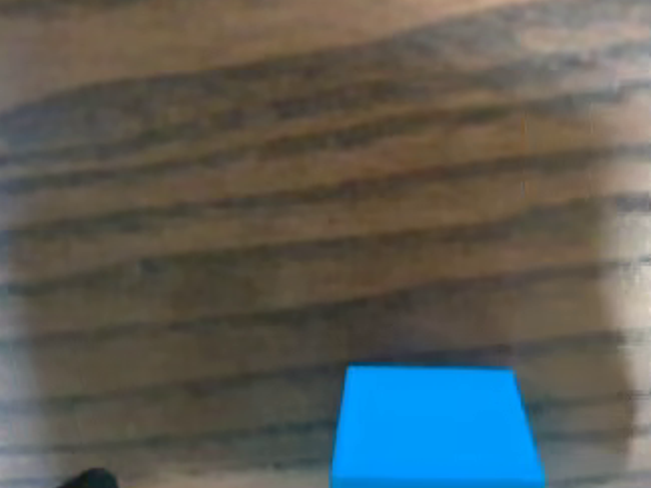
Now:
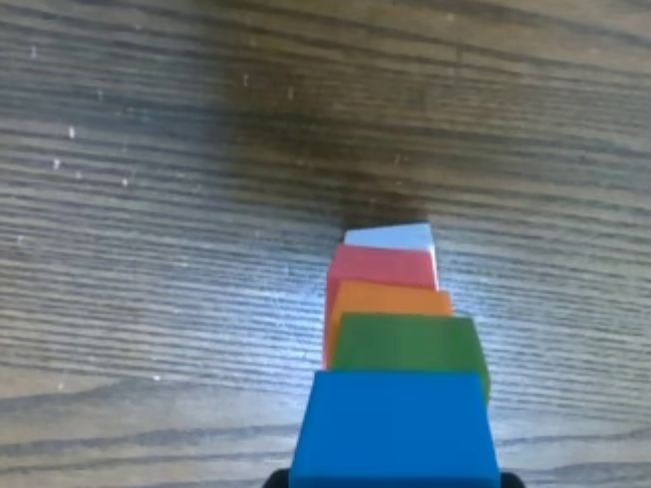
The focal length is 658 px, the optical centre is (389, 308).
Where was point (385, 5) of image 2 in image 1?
out of view
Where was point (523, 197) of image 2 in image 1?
out of view
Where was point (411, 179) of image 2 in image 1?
out of view
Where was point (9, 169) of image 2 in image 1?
out of view
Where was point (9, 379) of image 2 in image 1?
out of view
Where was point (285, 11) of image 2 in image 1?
out of view
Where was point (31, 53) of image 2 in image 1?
out of view
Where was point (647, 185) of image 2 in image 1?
out of view
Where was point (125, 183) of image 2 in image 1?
out of view
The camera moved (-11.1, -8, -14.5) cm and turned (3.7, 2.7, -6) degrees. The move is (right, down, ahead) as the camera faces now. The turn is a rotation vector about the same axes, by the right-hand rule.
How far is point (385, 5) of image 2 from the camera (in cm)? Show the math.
In image 1: out of view, so can't triangulate
Depth ≈ 18.1 cm
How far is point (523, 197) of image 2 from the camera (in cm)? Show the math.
In image 1: out of view, so can't triangulate
Depth ≈ 19.8 cm
